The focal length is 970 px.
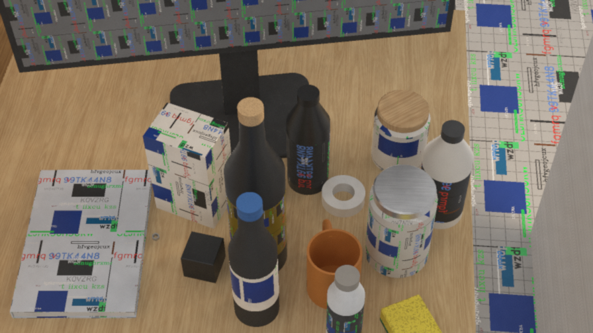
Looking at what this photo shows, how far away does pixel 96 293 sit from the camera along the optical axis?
1288 mm

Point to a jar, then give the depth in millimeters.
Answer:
(400,221), 1217 millimeters

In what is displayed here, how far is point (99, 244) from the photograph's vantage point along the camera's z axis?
1337 millimetres

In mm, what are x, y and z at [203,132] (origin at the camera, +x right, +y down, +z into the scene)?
(-122, -45, 1276)

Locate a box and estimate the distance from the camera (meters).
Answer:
[188,164], 1.277 meters

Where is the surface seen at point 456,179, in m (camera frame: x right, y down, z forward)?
(0.212, 0.017, 1.284)

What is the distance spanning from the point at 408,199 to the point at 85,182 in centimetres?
48.3

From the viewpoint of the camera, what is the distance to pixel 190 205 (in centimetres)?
135.0

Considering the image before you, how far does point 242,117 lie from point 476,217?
1189mm

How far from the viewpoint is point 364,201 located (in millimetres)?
1401

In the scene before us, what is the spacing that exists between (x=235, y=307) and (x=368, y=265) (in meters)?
0.20

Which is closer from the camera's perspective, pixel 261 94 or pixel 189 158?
pixel 189 158

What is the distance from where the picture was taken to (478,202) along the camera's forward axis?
7.266ft

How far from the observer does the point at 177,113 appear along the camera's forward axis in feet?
4.25

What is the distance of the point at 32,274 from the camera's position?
1307mm

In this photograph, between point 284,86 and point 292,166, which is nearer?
point 292,166

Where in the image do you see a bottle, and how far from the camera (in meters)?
(449, 172), 1.273 meters

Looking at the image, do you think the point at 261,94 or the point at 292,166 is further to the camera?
the point at 261,94

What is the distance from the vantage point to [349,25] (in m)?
1.37

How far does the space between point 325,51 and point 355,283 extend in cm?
55.0
